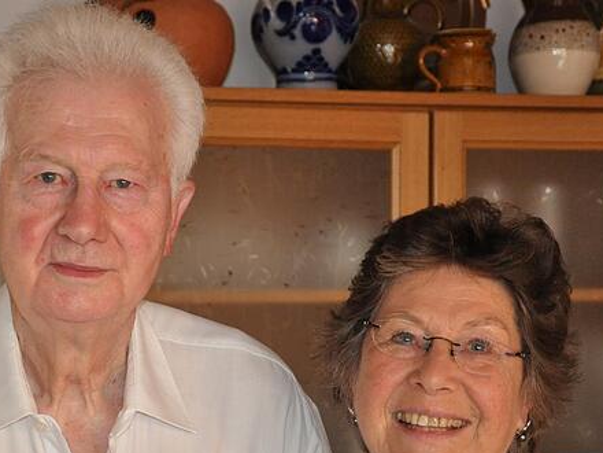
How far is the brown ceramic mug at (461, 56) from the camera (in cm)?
247.7
